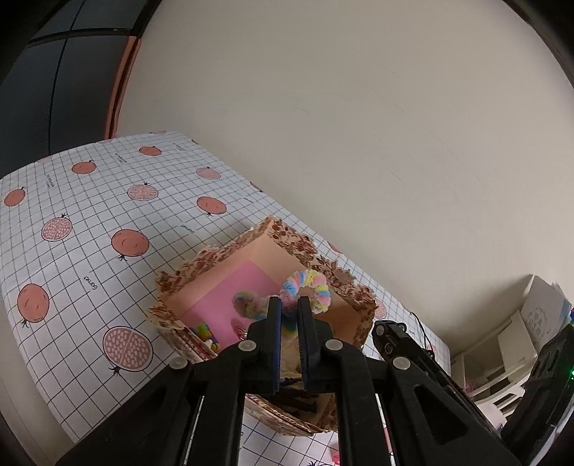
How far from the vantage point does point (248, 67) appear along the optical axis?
536 millimetres

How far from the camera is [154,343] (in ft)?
0.755

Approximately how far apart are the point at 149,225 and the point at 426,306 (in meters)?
0.768

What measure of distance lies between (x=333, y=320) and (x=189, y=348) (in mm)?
268

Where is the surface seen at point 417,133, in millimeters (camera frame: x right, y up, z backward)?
(329, 284, -428)

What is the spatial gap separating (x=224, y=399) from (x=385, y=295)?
1.987 ft

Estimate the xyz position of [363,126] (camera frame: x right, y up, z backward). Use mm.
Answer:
(201, 310, -485)

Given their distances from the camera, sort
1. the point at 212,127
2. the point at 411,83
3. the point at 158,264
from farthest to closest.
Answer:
the point at 212,127 → the point at 411,83 → the point at 158,264

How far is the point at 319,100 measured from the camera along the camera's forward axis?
0.503 metres

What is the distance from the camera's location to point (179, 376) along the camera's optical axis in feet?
0.187

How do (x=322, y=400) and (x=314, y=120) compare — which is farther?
(x=314, y=120)

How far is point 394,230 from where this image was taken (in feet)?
1.813

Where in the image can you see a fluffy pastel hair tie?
(306, 290)

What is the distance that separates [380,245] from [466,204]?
0.282m

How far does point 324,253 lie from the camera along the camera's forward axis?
0.563m

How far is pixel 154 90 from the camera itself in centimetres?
73.6

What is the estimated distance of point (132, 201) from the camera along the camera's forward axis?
364mm

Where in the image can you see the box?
[230, 251]

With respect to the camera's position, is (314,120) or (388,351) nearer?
(388,351)
